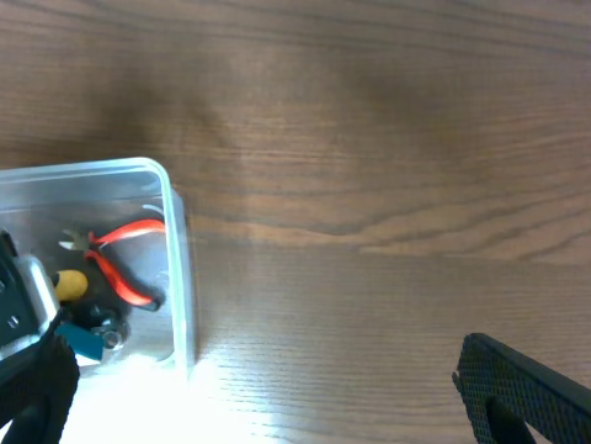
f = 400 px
Prompt: If I'm looking through this camera, how far away is the point at (193, 233)?
Response: roughly 36.2 centimeters

Prompt: Distance of the point at (239, 320) from the lens?
Response: roughly 35.8 centimeters

Prompt: How far off is the point at (88, 73) from the point at (411, 112)?
Response: roughly 31.2 centimeters

